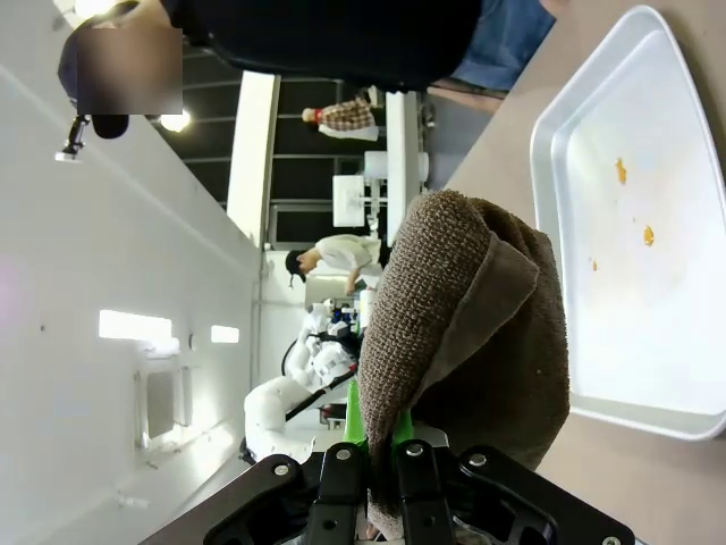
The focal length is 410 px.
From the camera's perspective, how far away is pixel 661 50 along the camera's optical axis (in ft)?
0.829

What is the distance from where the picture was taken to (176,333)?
325.2 centimetres

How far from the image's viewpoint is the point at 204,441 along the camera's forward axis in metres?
3.581

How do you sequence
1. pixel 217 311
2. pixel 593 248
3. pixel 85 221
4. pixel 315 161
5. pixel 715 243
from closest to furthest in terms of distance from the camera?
pixel 715 243 → pixel 593 248 → pixel 85 221 → pixel 217 311 → pixel 315 161

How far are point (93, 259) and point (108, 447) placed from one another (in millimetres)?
1146

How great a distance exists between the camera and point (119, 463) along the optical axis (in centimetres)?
214.2

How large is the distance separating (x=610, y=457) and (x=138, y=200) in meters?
3.066

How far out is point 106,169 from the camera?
220.1 cm

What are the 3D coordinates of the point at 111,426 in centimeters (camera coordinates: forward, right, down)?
(213.4, -155.5, 90.1)

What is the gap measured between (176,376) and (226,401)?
1275 mm

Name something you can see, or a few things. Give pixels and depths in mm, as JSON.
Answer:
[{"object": "brown towel", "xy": [477, 329], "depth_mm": 115}]

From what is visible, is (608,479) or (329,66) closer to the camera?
(608,479)

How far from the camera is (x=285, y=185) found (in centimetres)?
577.0

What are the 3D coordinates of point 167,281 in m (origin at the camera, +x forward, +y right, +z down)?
(3.128, -1.591, 0.004)

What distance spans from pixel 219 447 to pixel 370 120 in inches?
166.74

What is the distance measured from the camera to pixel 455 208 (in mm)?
111

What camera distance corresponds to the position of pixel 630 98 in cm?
31.4
